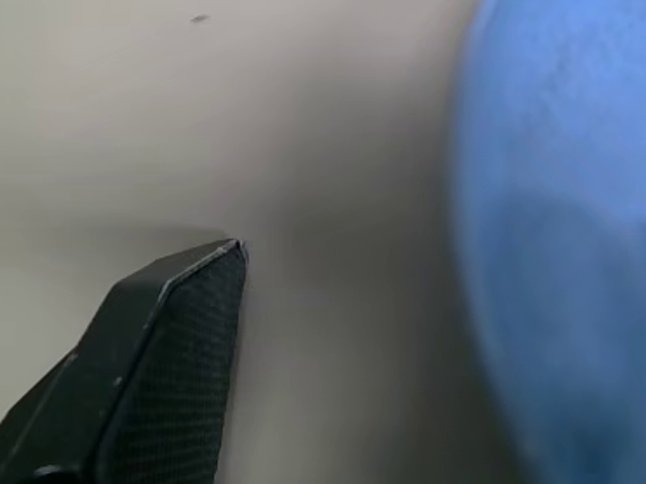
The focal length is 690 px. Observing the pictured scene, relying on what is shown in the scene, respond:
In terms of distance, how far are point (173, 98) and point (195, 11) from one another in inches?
0.79

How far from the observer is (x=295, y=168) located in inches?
4.48

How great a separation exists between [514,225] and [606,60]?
45 mm

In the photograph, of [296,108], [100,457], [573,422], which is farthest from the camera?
[296,108]

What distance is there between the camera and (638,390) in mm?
94

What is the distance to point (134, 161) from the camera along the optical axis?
11.2 cm

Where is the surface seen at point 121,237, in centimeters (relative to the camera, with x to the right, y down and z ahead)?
(-3.0, -0.1, 10.7)

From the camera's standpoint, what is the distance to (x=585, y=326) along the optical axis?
0.098 metres

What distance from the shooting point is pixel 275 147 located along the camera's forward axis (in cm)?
11.5

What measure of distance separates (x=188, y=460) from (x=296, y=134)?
5.8 cm

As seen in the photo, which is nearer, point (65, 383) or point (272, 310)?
point (65, 383)

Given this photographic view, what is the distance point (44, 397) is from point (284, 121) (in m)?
0.064

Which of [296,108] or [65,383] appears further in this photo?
[296,108]

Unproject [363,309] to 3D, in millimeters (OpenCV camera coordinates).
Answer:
(6, 10, 104)

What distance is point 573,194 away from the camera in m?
0.106

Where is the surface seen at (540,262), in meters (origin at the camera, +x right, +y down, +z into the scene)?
(0.033, 0.003, 0.101)

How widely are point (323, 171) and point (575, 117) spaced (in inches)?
1.79

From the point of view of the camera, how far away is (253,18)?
127 mm

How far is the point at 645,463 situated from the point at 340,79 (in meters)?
0.078

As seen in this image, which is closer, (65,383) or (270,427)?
(65,383)

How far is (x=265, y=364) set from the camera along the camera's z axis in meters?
0.100

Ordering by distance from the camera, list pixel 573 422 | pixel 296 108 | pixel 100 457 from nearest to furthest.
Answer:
pixel 100 457
pixel 573 422
pixel 296 108

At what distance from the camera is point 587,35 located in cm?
12.4
